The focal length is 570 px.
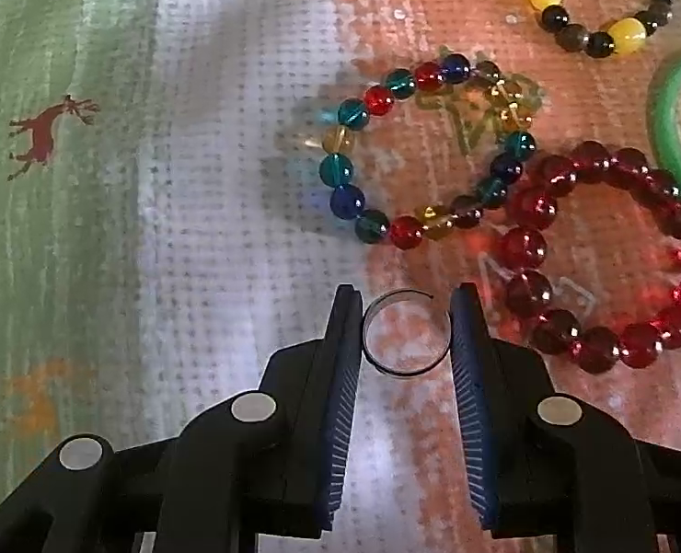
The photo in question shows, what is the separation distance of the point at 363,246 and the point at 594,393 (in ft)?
0.256

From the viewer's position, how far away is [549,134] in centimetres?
16.3

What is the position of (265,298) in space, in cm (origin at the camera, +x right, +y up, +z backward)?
(-2.0, -0.6, -15.2)

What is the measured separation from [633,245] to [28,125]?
198 millimetres

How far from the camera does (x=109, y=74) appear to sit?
0.545ft

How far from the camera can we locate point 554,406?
0.079m

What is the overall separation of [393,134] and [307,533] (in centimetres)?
12.0

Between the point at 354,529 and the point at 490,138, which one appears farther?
the point at 490,138

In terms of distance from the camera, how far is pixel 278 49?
0.167 m

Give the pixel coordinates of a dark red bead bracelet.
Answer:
(607,259)

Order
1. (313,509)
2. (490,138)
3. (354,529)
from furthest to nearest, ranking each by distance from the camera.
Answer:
(490,138) > (354,529) > (313,509)

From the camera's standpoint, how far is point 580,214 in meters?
0.158

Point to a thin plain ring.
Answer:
(407,333)

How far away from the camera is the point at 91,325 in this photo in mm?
150

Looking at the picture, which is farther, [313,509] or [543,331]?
[543,331]

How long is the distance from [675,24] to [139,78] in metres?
0.194

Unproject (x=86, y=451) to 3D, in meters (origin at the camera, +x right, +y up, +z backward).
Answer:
(-0.037, -0.027, -0.074)

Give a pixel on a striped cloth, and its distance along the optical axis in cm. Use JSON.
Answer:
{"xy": [28, 20], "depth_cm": 17.2}

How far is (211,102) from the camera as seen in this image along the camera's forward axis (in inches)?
6.44

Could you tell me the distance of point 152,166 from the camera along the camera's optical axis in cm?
15.9
